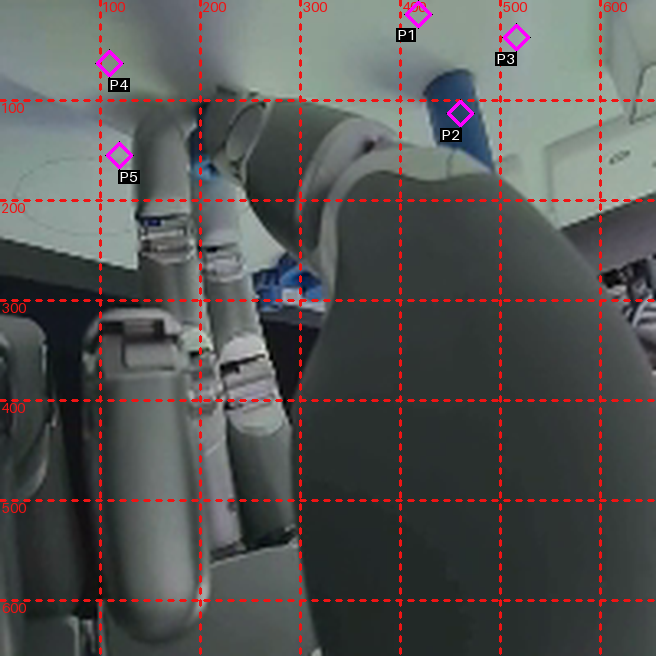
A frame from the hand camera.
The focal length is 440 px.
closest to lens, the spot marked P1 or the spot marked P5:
The spot marked P1.
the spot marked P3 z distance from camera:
4.8 inches.
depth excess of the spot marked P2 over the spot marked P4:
0.9 inches.
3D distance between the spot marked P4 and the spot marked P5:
2.3 inches.
